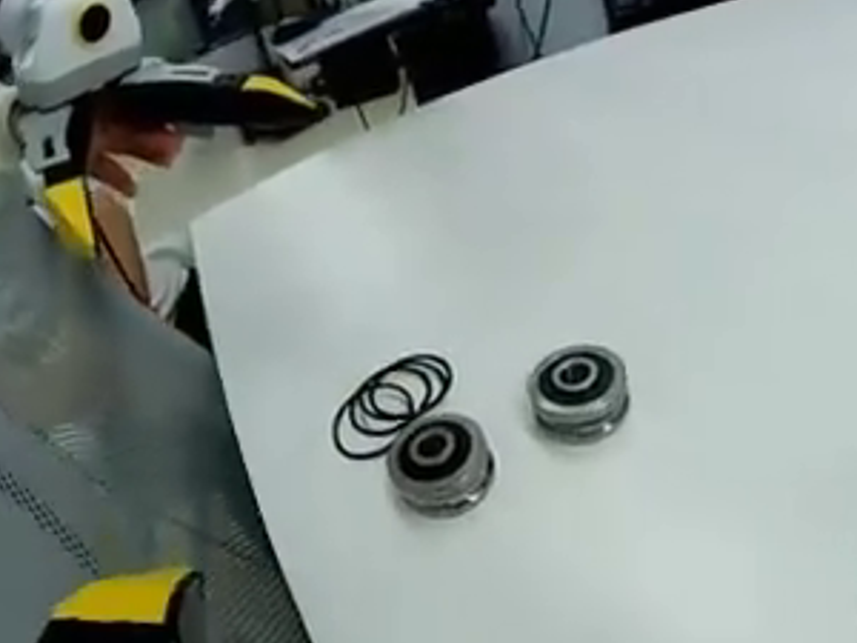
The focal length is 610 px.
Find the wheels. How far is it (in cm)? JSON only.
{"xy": [438, 464], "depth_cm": 22.5}
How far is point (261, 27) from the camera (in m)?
3.383
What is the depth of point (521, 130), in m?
0.555
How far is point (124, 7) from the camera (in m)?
0.269
